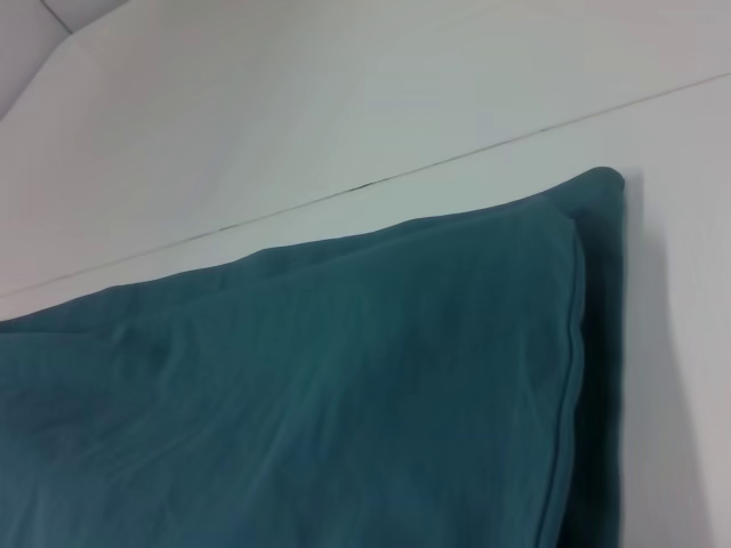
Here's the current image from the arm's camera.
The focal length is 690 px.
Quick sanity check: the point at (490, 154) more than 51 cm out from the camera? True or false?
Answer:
False.
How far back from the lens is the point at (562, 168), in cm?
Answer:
34.3 cm, roughly.
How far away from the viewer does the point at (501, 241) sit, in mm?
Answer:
329 mm, roughly.
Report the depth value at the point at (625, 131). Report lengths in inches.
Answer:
Close to 13.3 in.
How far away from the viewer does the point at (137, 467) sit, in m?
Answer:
The depth is 0.364 m.
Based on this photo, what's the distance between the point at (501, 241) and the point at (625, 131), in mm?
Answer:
About 81 mm.
